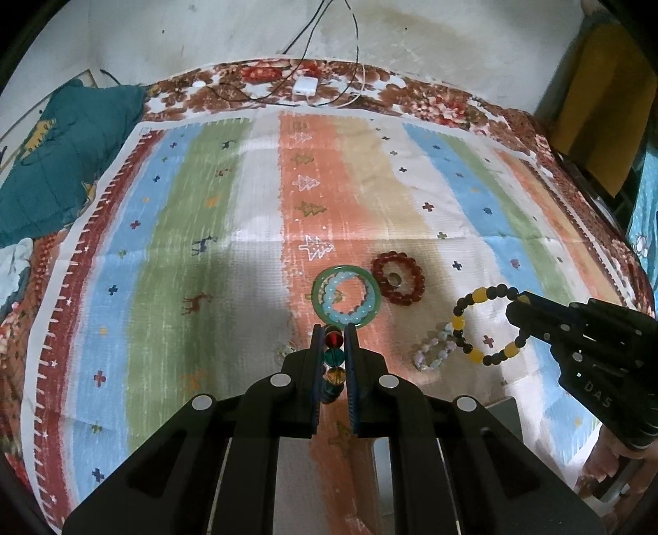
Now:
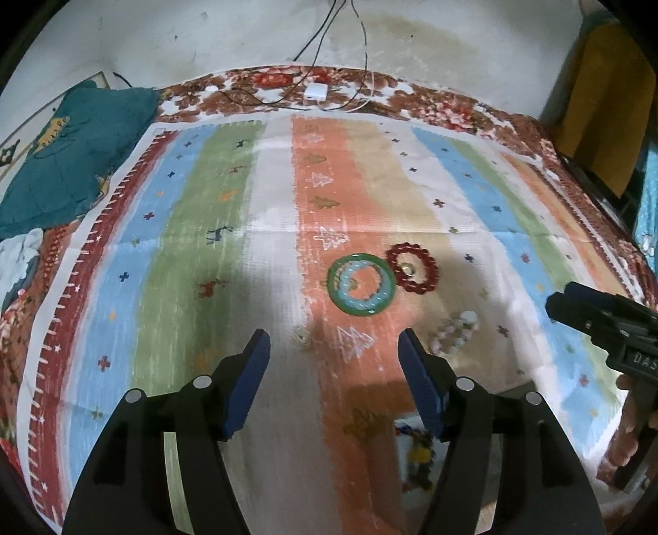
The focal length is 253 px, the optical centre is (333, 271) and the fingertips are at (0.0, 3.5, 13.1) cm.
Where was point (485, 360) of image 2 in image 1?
[468, 372]
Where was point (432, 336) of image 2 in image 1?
[417, 349]
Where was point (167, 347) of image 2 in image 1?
[159, 364]
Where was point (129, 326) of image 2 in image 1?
[121, 342]
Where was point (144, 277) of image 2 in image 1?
[133, 291]
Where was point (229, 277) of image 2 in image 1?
[215, 291]
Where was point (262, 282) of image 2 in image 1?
[248, 296]
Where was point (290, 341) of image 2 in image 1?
[275, 358]
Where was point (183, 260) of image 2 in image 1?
[169, 273]
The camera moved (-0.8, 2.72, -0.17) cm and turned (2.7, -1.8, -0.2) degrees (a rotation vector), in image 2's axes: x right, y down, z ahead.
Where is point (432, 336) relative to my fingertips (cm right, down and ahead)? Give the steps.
Match in image 1: (417, 349)
Lens distortion: small
Corrected for the turn = (417, 349) rotated by (-2.7, 1.8, 0.2) degrees = (427, 364)
Shift in y = 364 - 336 = 28 px
Pixels from centre = 364 - 271 = 93 px
Depth = (focal length * move down - pixels from centre * move ahead) / shift = (253 * 2.72 - 93 * (-0.17)) / 28 = (688.16 - (-15.81)) / 28 = 703.97 / 28 = 25.1 cm
Right of the camera: about 10.7 cm
Down from the camera: about 7.0 cm
From the fingertips = (right, down, depth) - fingertips = (10.7, 7.0, 25.1) - (0.0, 3.5, 13.1) = (10.7, 3.5, 12.0) cm
Between the fingers? no
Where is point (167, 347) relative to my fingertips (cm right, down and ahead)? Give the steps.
Match in image 1: (159, 364)
Lens distortion: too large to triangulate
Depth: about 20.2 cm
Right of the camera: about -16.2 cm
Down from the camera: about 7.5 cm
From the fingertips = (right, down, depth) - fingertips = (-16.2, 7.5, 20.2) - (0.0, 3.5, 13.1) = (-16.2, 4.0, 7.1) cm
Between the fingers? no
